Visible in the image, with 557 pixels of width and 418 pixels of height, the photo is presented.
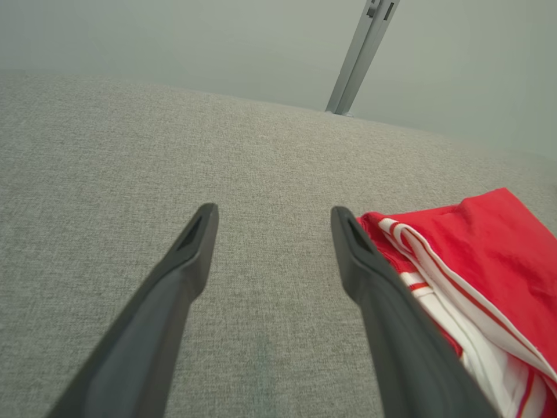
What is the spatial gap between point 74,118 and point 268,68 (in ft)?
1.46

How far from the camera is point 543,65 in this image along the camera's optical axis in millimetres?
692

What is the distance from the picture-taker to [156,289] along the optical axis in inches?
2.83

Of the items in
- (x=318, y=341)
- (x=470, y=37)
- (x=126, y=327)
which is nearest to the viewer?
(x=126, y=327)

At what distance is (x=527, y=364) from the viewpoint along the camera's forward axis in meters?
0.18

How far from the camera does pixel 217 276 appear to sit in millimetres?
171

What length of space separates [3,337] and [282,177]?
0.20m

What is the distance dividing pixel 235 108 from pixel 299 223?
185 millimetres

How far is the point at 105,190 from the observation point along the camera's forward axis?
0.634ft

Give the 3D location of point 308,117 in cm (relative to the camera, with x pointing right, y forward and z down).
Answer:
(3.8, 36.3, -11.6)

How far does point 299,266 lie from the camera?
19.2cm

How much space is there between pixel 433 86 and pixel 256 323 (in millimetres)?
764

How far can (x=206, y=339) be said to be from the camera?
0.15 m

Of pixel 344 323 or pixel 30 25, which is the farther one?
pixel 30 25

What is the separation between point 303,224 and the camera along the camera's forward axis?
220mm

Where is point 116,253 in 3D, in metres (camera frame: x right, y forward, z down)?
(-0.095, 0.164, 0.027)

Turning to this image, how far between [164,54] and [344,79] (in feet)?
1.30

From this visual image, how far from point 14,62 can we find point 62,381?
563mm

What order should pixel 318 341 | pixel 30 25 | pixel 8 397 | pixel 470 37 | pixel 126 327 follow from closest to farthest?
pixel 126 327 → pixel 8 397 → pixel 318 341 → pixel 30 25 → pixel 470 37

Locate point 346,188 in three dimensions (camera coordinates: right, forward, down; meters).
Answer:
(0.062, 0.266, -0.019)

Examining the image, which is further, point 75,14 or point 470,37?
point 470,37

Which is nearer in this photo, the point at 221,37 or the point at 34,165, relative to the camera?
the point at 34,165

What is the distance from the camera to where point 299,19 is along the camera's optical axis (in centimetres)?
54.5
